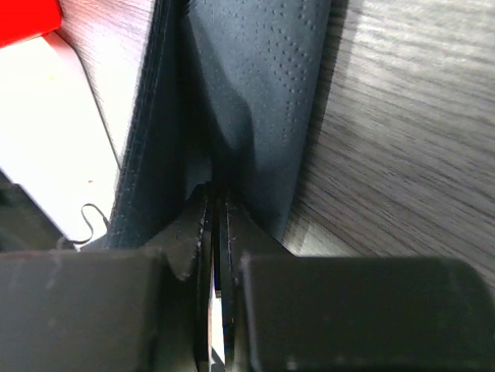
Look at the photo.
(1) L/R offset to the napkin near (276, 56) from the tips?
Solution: Estimate: 1.4 centimeters right.
